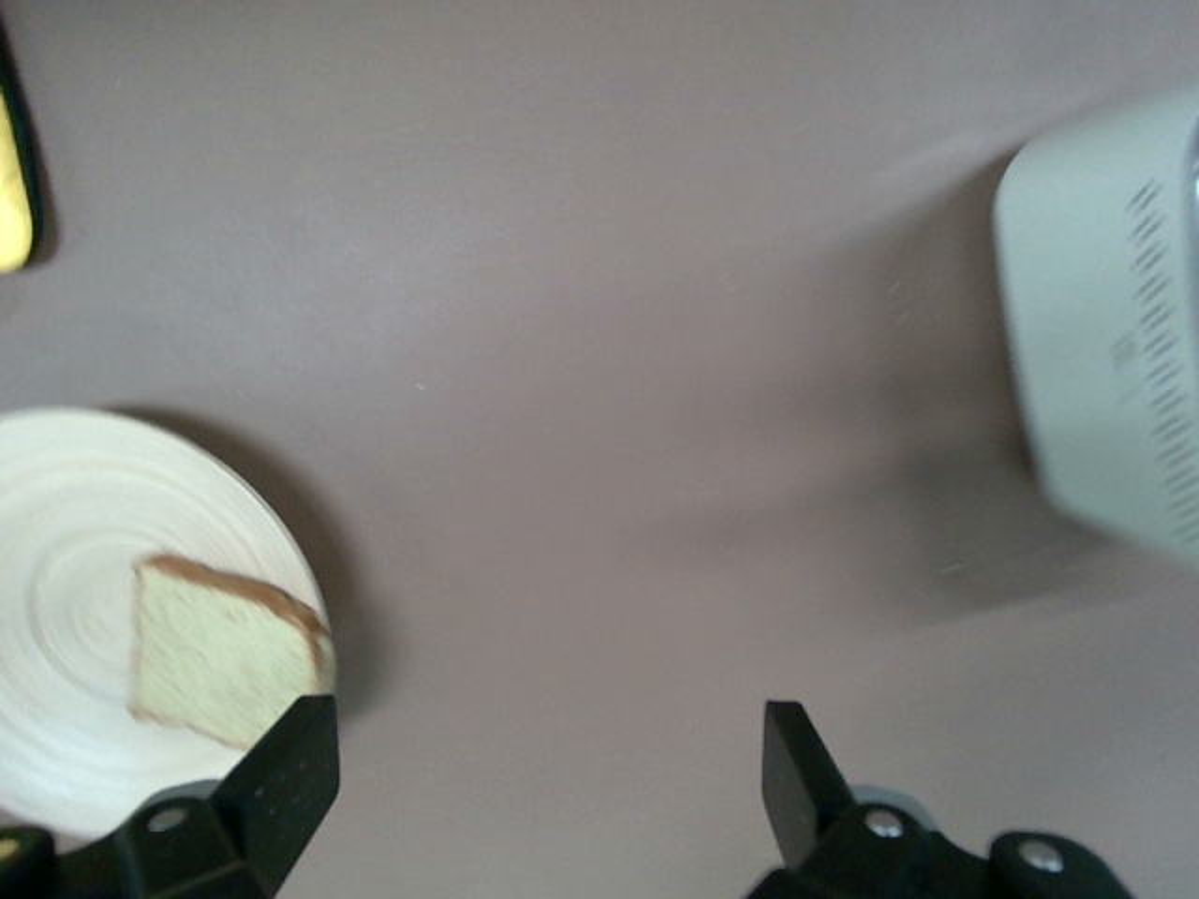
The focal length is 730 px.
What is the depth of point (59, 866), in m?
0.102
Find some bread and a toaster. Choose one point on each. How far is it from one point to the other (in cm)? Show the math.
Bread: pixel (227, 645), depth: about 47.3 cm
Toaster: pixel (1115, 356), depth: about 35.8 cm
Difference across the image: about 53.2 cm
Depth difference = 47.3 - 35.8 = 11.5 cm
Straight-line distance = sqrt(difference across the image^2 + depth difference^2) = sqrt(53.2^2 + 11.5^2) = 54.4 cm
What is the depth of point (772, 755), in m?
0.142
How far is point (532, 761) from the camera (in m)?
0.532
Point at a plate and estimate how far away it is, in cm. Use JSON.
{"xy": [75, 564], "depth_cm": 49.6}
